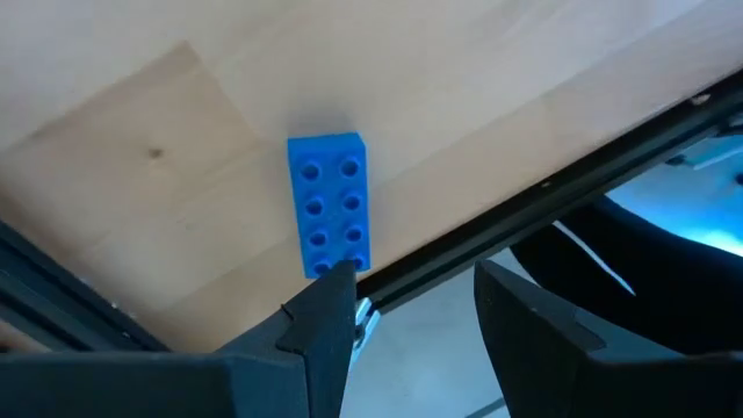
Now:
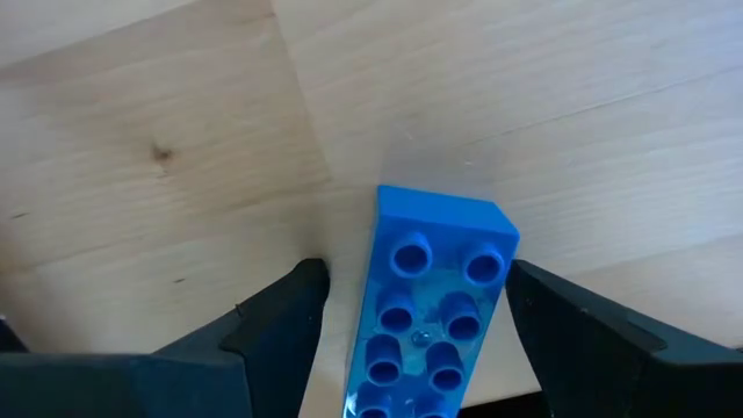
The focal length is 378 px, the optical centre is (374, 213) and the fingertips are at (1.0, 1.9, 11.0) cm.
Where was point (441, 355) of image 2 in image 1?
[346, 223]
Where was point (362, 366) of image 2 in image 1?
[305, 238]
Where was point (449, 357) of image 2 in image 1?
[350, 222]
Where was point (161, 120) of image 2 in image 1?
[149, 132]
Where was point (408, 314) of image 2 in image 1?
[319, 203]
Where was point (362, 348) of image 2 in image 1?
[303, 229]
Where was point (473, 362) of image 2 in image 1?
[365, 221]
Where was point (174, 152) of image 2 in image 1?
[162, 150]
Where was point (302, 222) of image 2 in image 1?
[251, 171]
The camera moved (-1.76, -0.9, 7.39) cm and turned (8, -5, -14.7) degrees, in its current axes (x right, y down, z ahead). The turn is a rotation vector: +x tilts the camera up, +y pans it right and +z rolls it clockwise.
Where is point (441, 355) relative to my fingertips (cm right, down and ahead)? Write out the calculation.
In image 1: (346, 223)
Lens distortion: small
Without the rotation = (346, 223) rotated by (-8, 5, 14.7) degrees = (370, 272)
Shift in y = 272 − 355 = -83 px
Pixels from centre = 272 − 213 = 59 px
Depth = (focal length × move down − pixels from centre × move ahead) / shift = (378 × (-0.9) − 59 × 7.39) / (-83) = (-340.2 − 436.01) / (-83) = -776.21 / (-83) = 9.4 cm
Right of the camera = (x − centre x) × depth / focal length = (441 − 374) × 9.4 / 378 = 1.7 cm
Down from the camera = (y − centre y) × depth / focal length = (355 − 213) × 9.4 / 378 = 3.5 cm
From the fingertips = (right, down, depth) − fingertips = (1.7, 3.5, 9.4) − (1.0, 1.9, 11.0) = (0.7, 1.6, -1.6) cm
If I closed now, would that point be between the fingertips? maybe
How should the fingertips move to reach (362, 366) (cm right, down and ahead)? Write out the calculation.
In image 1: (305, 238)
Lens distortion: small
Without the rotation = (305, 238) rotated by (-8, 5, 14.7) degrees = (327, 276)
Shift in y = 276 − 366 = -90 px
Pixels from centre = 276 − 213 = 63 px
Depth = (focal length × move down − pixels from centre × move ahead) / shift = (378 × (-0.9) − 63 × 7.39) / (-90) = (-340.2 − 465.57) / (-90) = -805.77 / (-90) = 9.0 cm
Right of the camera = (x − centre x) × depth / focal length = (362 − 374) × 9.0 / 378 = -0.3 cm
Down from the camera = (y − centre y) × depth / focal length = (366 − 213) × 9.0 / 378 = 3.6 cm
From the fingertips = (right, down, depth) − fingertips = (-0.3, 3.6, 9.0) − (1.0, 1.9, 11.0) = (-1.3, 1.7, -2.0) cm
If I closed now, would that point be between the fingertips? yes
